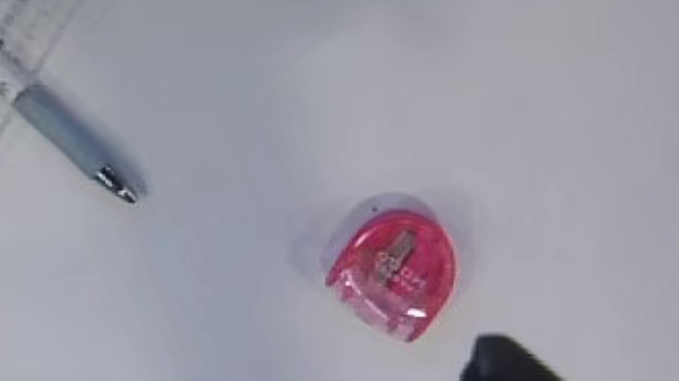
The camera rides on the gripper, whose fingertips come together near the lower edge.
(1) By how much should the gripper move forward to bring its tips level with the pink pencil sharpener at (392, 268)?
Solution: ~19.0 centimetres
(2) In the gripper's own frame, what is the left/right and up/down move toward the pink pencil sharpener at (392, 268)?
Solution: Right: 6.5 centimetres / down: 10.0 centimetres
